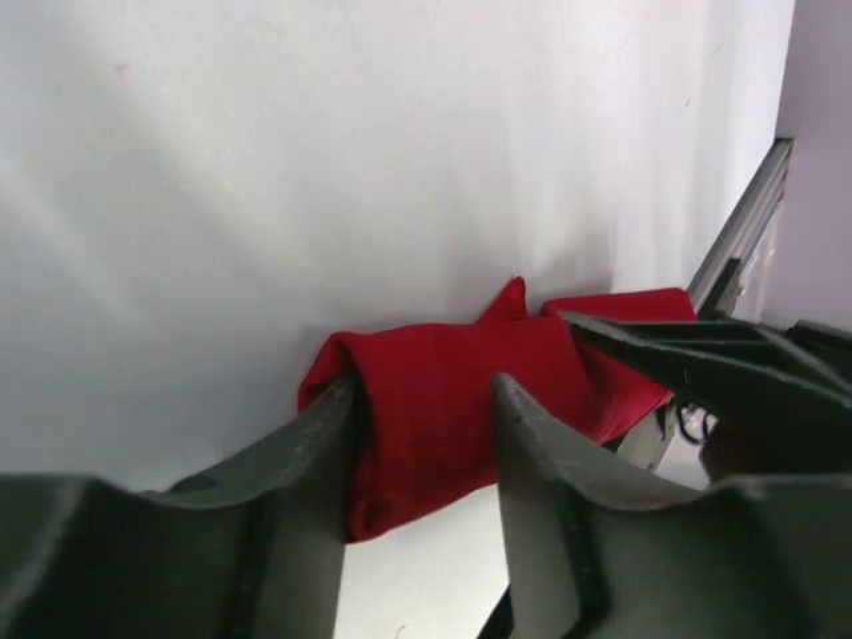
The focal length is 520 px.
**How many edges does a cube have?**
A cube has 12 edges.

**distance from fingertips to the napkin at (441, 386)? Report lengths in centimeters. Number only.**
1

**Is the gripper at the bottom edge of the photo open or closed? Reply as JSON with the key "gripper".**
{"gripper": "open"}

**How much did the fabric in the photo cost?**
Can't tell from the photo.

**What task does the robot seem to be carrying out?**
It seems to be handling or folding a piece of fabric on a pale surface.

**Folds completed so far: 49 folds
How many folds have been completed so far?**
49 folds

